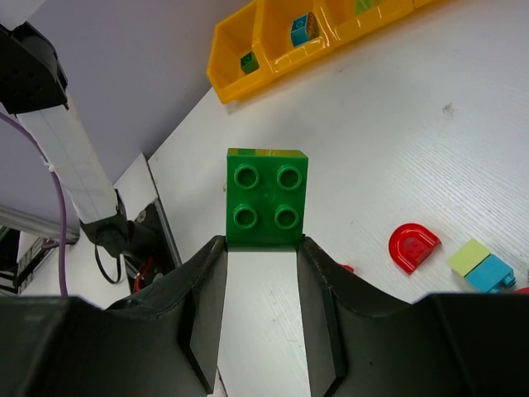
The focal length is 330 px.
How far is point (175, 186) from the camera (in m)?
0.678
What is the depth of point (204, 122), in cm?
70.7
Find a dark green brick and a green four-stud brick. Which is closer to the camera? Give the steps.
Dark green brick: pixel (249, 60), depth ~ 65.5 cm
Green four-stud brick: pixel (266, 199), depth ~ 12.9 cm
Compare the depths: 12.9 < 65.5
Closer to the camera: green four-stud brick
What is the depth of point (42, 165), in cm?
73.1
